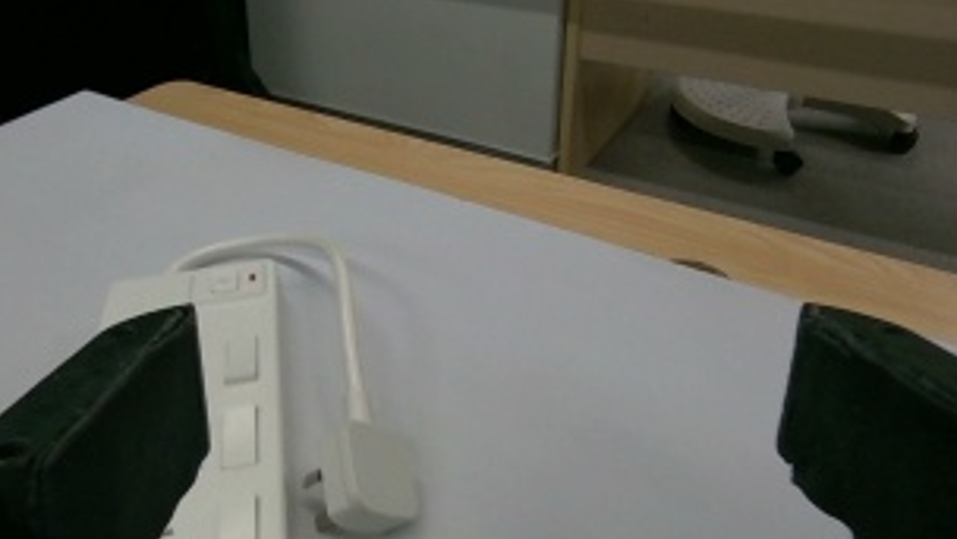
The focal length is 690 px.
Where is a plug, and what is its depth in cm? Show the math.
Pixel: (366, 474)
Opposite edges: (362, 423), (362, 534)
Size in pixels = 534 - 423 = 111 px
Actual size: about 3.9 cm
Distance = focal length * actual size / size in pixels = 690 * 3.9 / 111 = 24.2 cm
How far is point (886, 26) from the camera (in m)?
1.143
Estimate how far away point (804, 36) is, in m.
1.216
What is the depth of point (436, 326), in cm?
34.8
